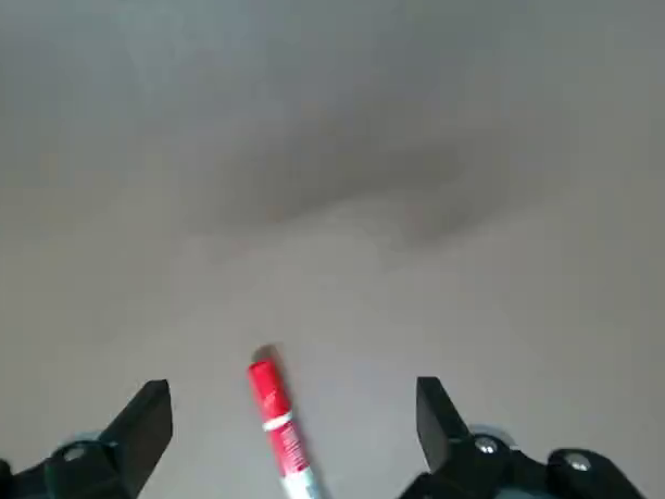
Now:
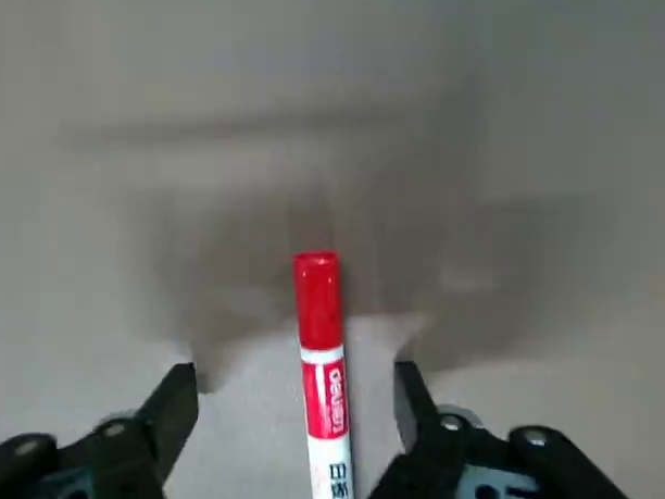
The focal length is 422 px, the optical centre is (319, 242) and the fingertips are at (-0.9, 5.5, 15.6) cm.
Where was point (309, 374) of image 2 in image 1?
[270, 432]
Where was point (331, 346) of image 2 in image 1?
[281, 414]
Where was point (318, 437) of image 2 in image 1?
[283, 476]
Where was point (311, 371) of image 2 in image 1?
[271, 430]
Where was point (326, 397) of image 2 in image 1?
[283, 448]
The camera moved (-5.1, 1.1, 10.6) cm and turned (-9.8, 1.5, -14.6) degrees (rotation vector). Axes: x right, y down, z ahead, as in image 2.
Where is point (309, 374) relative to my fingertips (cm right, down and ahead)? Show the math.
Match in image 1: (270, 432)
Lens distortion: small
Corrected for the turn = (270, 432) rotated by (9.8, -1.5, 14.6) degrees = (227, 334)
Disparity in x = 227 - 309 = -82 px
Pixels from centre = 227 - 319 = -92 px
Depth = (focal length * move right - pixels from centre * move ahead) / disparity = (422 * (-5.1) - (-92) * 10.6) / (-82) = (-2152.2 - (-975.2)) / (-82) = -1177 / (-82) = 14.4 cm
Right of the camera = (x - centre x) * depth / focal length = (309 - 319) * 14.4 / 422 = -0.3 cm
Down from the camera = (y - centre y) * depth / focal length = (374 - 242) * 14.4 / 422 = 4.5 cm
From the fingertips = (right, down, depth) - fingertips = (-0.3, 4.5, 14.4) - (-0.9, 5.5, 15.6) = (0.6, -1.0, -1.2) cm
Between the fingers? maybe
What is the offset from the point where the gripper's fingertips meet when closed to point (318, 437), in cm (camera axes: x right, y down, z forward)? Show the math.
Match in image 1: (283, 476)
Lens distortion: small
Corrected for the turn = (283, 476) rotated by (9.8, -1.5, 14.6) degrees = (230, 374)
Disparity in x = 230 - 318 = -88 px
Pixels from centre = 230 - 319 = -89 px
Depth = (focal length * move right - pixels from centre * move ahead) / disparity = (422 * (-5.1) - (-89) * 10.6) / (-88) = (-2152.2 - (-943.4)) / (-88) = -1208.8 / (-88) = 13.7 cm
Right of the camera = (x - centre x) * depth / focal length = (318 - 319) * 13.7 / 422 = 0.0 cm
Down from the camera = (y - centre y) * depth / focal length = (437 - 242) * 13.7 / 422 = 6.3 cm
From the fingertips = (right, down, depth) - fingertips = (0.0, 6.3, 13.7) - (-0.9, 5.5, 15.6) = (0.9, 0.8, -1.9) cm
Between the fingers? yes
